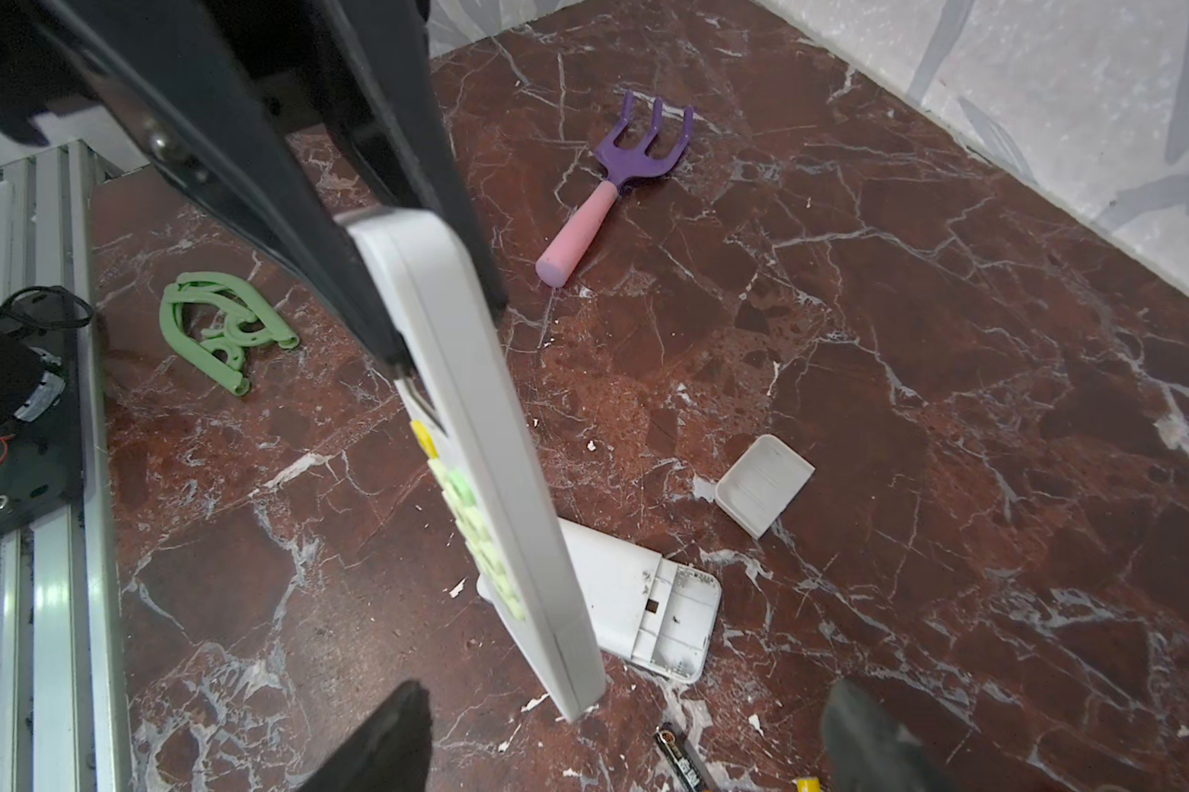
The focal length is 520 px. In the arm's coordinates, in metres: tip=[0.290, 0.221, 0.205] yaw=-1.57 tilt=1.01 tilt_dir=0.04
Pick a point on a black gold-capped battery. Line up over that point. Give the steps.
Black gold-capped battery: at (689, 770)
Going straight down, the gripper lands at: (638, 729)
Error right in the picture ≈ 0.024 m
Error up in the picture ≈ -0.016 m
Picture right, in the arm's axes = (cos(yaw), sin(yaw)) = (cos(-1.57), sin(-1.57)) = (0.001, -1.000)
Picture up, in the arm's axes = (-sin(yaw), cos(yaw)) = (1.000, 0.001)
Move = error right × picture right + error up × picture up = 0.024 × (0.001, -1.000) + (-0.016) × (1.000, 0.001) = (-0.016, -0.024) m
New position = tip + move = (0.290, 0.221) + (-0.016, -0.024) = (0.274, 0.197) m
Distance to move = √((-0.016)² + (-0.024)²) = 0.029 m
Lined up already (within 0.02 m)? 0.029 ≥ 0.02, so no
